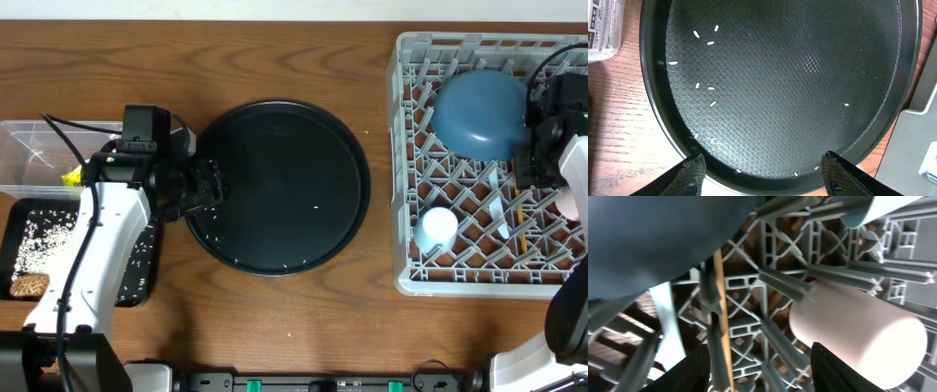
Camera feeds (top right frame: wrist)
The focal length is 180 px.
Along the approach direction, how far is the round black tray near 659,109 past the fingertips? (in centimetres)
6.5 cm
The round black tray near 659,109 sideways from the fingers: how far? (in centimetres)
Left 9.2 cm
